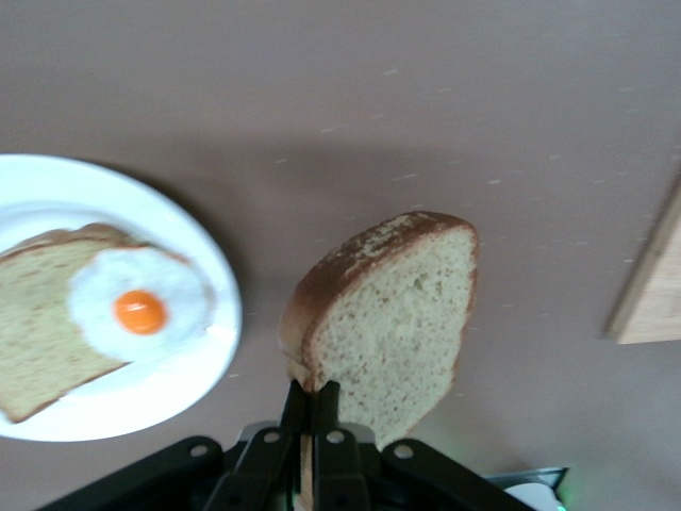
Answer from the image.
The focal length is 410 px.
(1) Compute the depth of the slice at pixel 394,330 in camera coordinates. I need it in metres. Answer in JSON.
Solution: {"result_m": 0.175}
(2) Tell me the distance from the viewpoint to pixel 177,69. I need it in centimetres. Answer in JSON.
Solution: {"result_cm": 24.8}
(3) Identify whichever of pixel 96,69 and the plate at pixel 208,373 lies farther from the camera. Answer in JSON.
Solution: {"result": "plate at pixel 208,373"}
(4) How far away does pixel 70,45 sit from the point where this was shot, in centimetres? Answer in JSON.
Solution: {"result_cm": 23.1}
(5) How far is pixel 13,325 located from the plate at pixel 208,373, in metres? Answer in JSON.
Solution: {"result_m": 0.129}
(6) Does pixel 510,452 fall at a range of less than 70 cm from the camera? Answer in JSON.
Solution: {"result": true}
